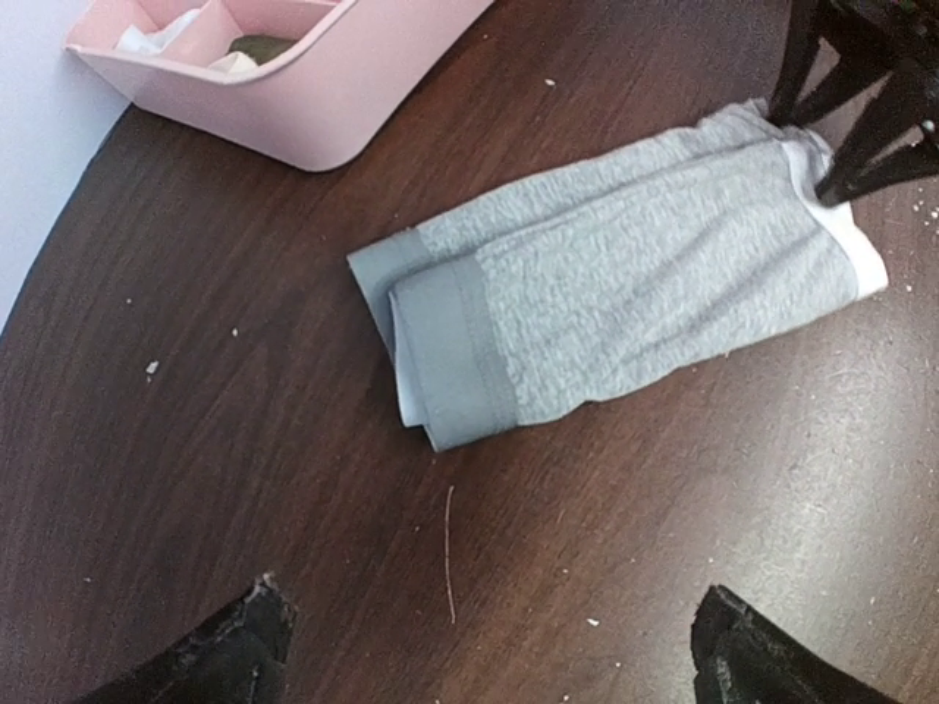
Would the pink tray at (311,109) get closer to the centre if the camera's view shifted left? Yes.
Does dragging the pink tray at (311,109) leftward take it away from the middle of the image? Yes.
